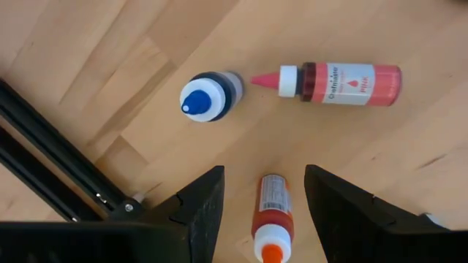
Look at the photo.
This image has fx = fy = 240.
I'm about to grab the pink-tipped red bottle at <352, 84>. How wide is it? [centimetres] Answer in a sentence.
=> The real width of the pink-tipped red bottle at <352, 84> is roughly 3.3 centimetres.
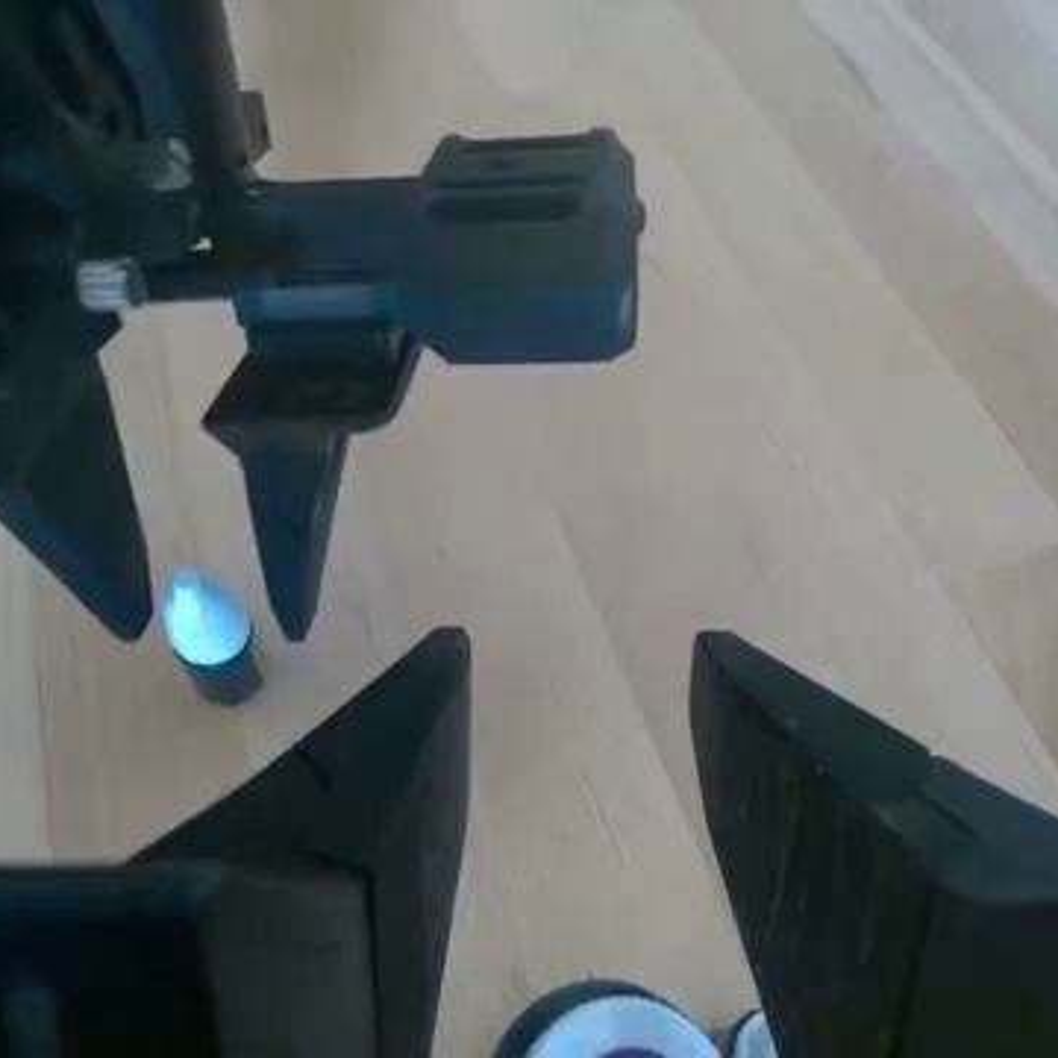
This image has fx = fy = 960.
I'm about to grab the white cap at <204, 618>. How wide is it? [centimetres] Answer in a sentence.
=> The real width of the white cap at <204, 618> is roughly 2.1 centimetres.
